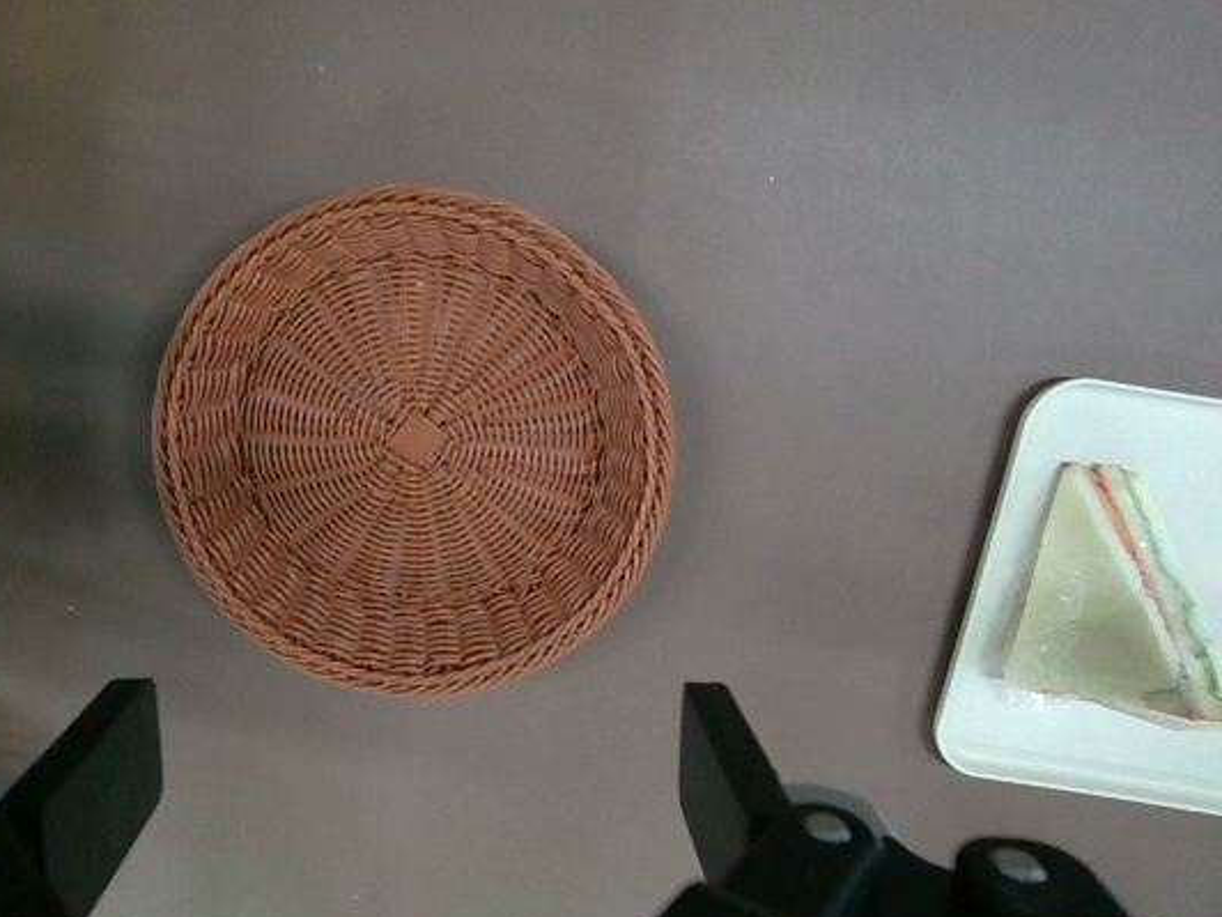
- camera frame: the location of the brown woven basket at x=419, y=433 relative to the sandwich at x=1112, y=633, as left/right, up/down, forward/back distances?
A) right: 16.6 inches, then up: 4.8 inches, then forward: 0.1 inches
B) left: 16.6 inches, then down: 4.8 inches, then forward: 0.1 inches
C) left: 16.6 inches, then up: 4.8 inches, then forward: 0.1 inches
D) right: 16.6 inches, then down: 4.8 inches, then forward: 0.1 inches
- C) left: 16.6 inches, then up: 4.8 inches, then forward: 0.1 inches
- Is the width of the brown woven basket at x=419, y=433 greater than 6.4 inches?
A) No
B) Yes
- B) Yes
